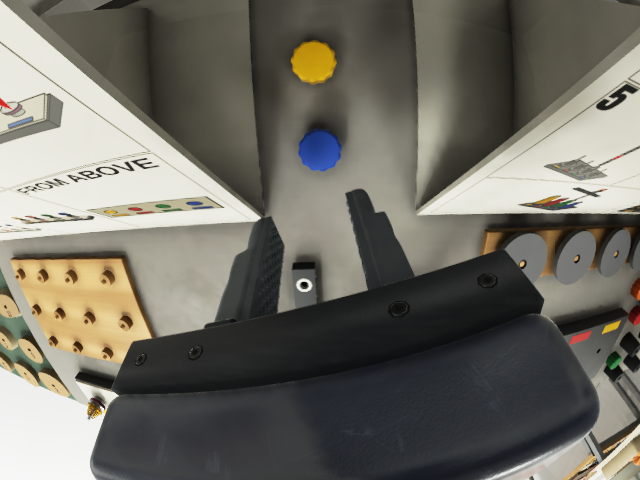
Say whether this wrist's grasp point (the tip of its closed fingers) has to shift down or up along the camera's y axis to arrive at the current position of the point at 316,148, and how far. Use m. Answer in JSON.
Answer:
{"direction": "up", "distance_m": 0.049}

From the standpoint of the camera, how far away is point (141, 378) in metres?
0.064

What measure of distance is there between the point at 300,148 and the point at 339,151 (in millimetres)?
25

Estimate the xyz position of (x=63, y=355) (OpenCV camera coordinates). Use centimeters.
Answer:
(-40.0, 18.0, 32.0)

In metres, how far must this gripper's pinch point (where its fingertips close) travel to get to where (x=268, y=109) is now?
0.096

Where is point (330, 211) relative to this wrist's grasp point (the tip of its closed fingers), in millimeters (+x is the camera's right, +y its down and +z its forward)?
(11, -11, 69)

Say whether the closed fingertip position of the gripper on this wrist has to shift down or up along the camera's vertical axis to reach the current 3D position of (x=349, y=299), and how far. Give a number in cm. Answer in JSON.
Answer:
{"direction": "down", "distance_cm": 2.4}

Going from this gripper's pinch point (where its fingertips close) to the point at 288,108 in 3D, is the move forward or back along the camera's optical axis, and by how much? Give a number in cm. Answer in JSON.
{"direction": "forward", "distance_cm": 3.9}

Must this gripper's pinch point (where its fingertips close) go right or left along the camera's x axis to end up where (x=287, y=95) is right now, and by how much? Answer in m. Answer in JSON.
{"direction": "left", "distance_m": 0.019}

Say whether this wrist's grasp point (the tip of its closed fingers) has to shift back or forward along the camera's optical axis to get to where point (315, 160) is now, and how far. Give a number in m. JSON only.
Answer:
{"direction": "forward", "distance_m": 0.035}

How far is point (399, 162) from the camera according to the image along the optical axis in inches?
8.20

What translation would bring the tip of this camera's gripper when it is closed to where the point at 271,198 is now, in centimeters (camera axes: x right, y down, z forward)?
(-3.3, -2.1, 6.5)

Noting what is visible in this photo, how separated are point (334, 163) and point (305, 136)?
0.026m

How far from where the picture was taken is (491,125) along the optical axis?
190mm

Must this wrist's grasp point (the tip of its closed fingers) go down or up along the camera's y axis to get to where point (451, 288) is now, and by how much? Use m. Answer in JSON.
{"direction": "down", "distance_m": 0.021}

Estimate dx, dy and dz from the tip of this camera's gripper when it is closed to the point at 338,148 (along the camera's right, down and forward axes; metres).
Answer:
(0.015, -0.049, 0.032)

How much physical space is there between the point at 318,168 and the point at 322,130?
0.025 meters

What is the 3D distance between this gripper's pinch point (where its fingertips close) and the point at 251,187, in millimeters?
81

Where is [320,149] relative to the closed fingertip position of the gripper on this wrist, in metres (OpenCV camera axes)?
(0.004, -0.048, 0.032)

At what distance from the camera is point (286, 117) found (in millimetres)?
197
